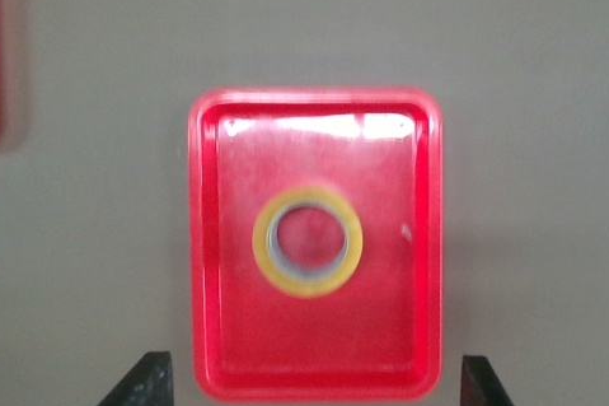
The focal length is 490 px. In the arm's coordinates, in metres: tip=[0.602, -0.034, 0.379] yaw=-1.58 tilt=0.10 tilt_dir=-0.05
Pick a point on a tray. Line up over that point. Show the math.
Tray: at (312, 351)
Going straight down, the gripper lands at: (340, 236)
Gap right in the image ≈ -0.034 m
Gap up in the image ≈ -0.130 m
Image right, in the arm's axes = (cos(yaw), sin(yaw)) = (cos(-1.58), sin(-1.58)) = (-0.009, -1.000)
Image up, in the arm's axes = (-sin(yaw), cos(yaw)) = (1.000, -0.009)
Move = gap right · image right + gap up · image up = -0.034 · (-0.009, -1.000) + (-0.130) · (1.000, -0.009) = (-0.130, 0.035) m
Goal = tip + move = (0.602, -0.034) + (-0.130, 0.035) = (0.472, 0.001) m
Distance to move = √((-0.130)² + 0.035²) = 0.135 m
Lined up already (within 0.02 m)? 0.135 ≥ 0.02, so no
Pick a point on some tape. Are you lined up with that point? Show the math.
Tape: at (265, 251)
Going straight down, the gripper lands at: (340, 236)
Gap right in the image ≈ -0.076 m
Gap up in the image ≈ -0.009 m
Image right, in the arm's axes = (cos(yaw), sin(yaw)) = (cos(-1.58), sin(-1.58)) = (-0.009, -1.000)
Image up, in the arm's axes = (-sin(yaw), cos(yaw)) = (1.000, -0.009)
Move = gap right · image right + gap up · image up = -0.076 · (-0.009, -1.000) + (-0.009) · (1.000, -0.009) = (-0.008, 0.076) m
Goal = tip + move = (0.602, -0.034) + (-0.008, 0.076) = (0.594, 0.042) m
Distance to move = √((-0.008)² + 0.076²) = 0.076 m
Lined up (within 0.02 m)? 0.076 ≥ 0.02, so no
